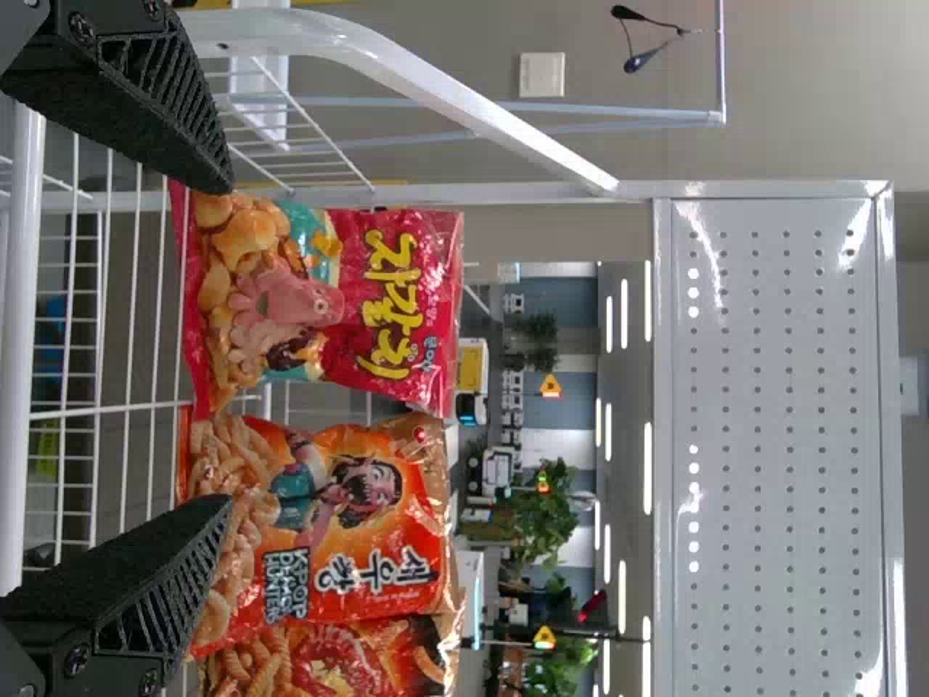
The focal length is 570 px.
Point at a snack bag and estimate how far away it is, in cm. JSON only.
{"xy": [301, 294], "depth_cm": 40.2}
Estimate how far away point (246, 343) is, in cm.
40.2
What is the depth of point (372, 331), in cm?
43.0
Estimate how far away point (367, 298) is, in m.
0.426
